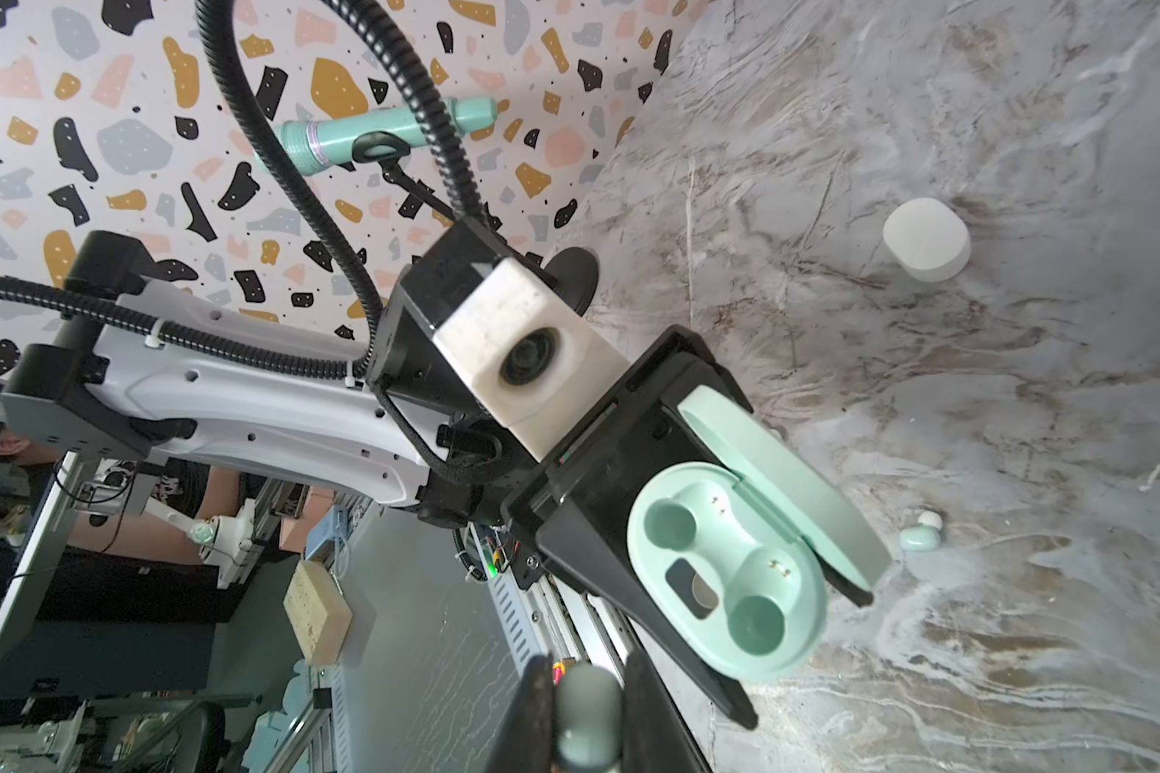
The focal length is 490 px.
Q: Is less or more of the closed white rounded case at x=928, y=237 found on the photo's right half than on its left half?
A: More
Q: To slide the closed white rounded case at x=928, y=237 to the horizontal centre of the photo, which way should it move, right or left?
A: Left
